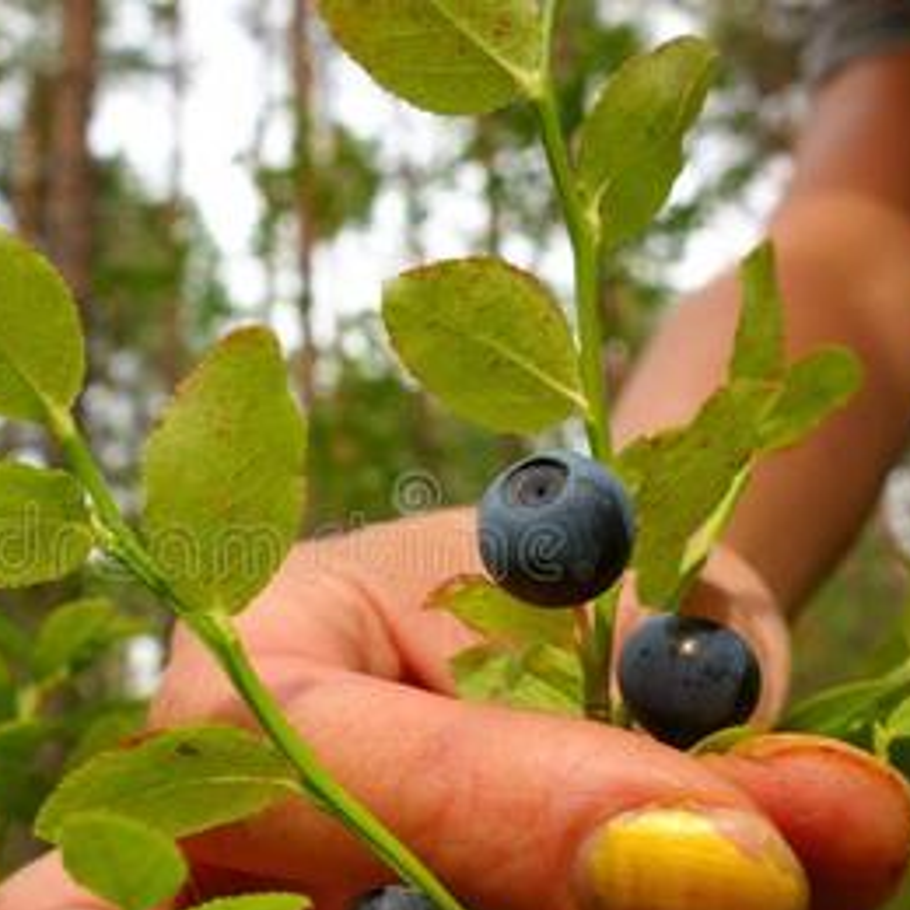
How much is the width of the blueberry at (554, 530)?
1.0 centimeters
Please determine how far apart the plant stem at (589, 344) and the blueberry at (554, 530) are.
1.7 centimeters
